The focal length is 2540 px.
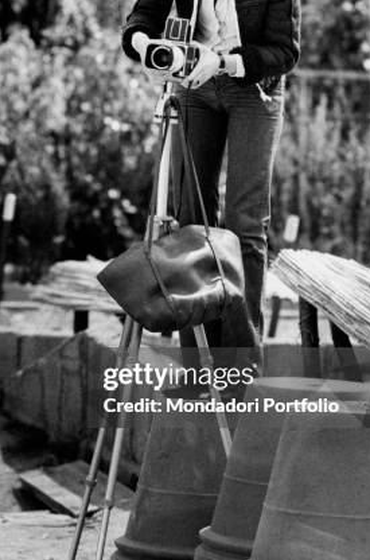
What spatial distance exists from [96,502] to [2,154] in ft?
28.4

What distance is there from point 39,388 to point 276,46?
451 cm

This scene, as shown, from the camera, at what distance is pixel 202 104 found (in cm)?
682

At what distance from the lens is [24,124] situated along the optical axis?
17215 mm

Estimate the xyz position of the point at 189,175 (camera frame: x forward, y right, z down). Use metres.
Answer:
(6.47, 0.01, -0.27)

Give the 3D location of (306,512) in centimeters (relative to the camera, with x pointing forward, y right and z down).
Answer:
(499, 24, 46)

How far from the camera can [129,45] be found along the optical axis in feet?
22.1

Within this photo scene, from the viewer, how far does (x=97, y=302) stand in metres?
8.59

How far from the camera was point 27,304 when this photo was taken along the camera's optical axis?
47.3 feet

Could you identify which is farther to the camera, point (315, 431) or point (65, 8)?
point (65, 8)

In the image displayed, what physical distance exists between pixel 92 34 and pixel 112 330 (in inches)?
356

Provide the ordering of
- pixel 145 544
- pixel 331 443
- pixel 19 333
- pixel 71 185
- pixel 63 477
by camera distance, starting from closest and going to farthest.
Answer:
pixel 331 443
pixel 145 544
pixel 63 477
pixel 19 333
pixel 71 185

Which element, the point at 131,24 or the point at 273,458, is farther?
the point at 131,24

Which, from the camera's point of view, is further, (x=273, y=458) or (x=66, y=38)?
(x=66, y=38)

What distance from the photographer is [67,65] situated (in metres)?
18.5

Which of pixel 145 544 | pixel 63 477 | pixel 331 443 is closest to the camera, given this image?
pixel 331 443

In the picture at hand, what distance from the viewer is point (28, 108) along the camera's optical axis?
17373mm

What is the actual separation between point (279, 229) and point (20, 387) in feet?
19.0

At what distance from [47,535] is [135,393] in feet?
4.81

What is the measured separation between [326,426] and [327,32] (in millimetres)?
14836

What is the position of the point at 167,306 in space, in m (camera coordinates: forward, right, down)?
(5.73, -0.04, 0.06)

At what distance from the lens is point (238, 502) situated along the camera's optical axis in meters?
5.73

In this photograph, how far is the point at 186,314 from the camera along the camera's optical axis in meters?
5.76
